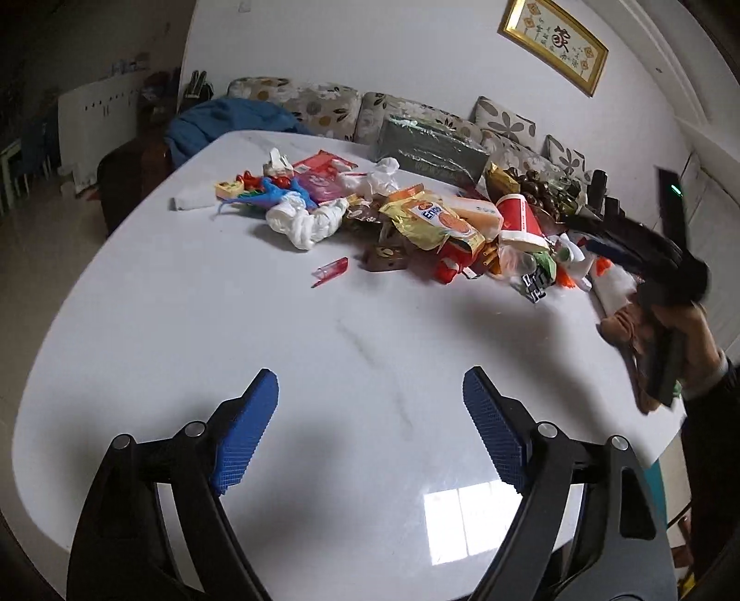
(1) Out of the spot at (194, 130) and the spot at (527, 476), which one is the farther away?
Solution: spot at (194, 130)
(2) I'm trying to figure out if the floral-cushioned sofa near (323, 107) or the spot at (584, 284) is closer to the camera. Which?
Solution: spot at (584, 284)
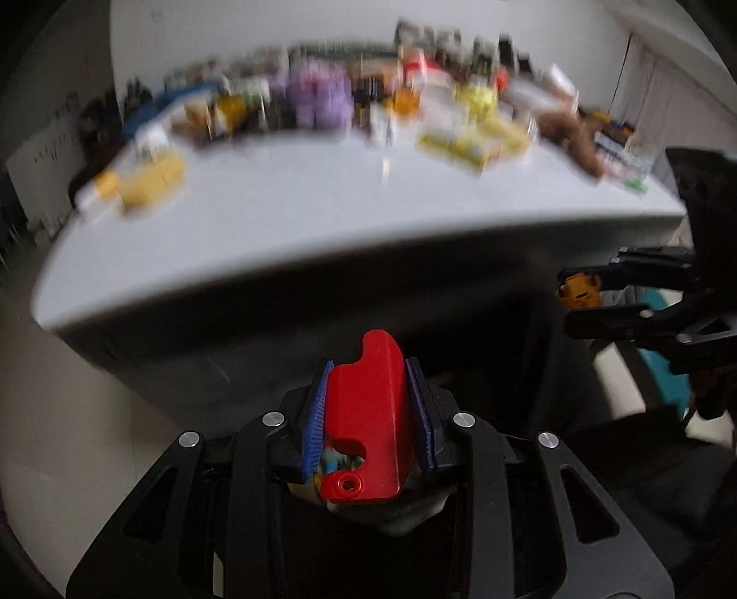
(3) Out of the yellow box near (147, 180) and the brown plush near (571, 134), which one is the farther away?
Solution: brown plush
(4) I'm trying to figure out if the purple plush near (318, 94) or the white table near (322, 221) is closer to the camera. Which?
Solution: white table
